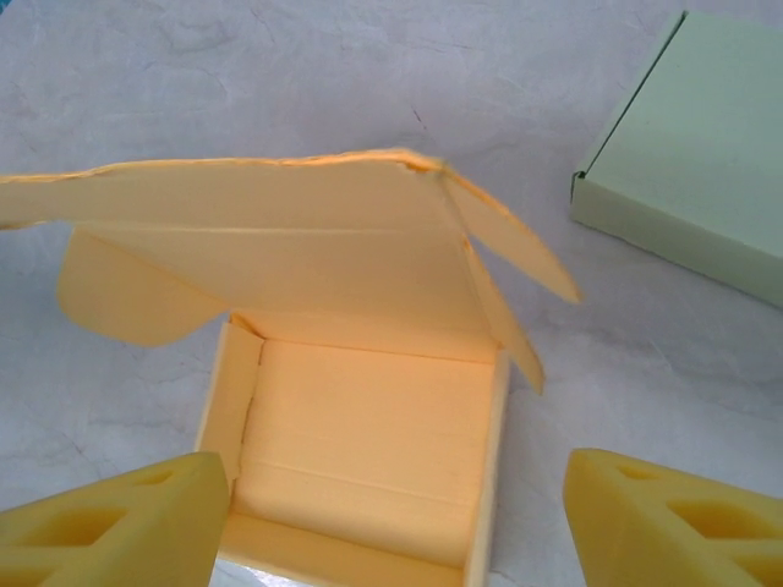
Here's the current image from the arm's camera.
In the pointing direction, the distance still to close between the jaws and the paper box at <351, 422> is 5.3 inches.
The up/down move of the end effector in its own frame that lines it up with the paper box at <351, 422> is 4.1 inches down.
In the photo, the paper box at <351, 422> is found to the left of the gripper.
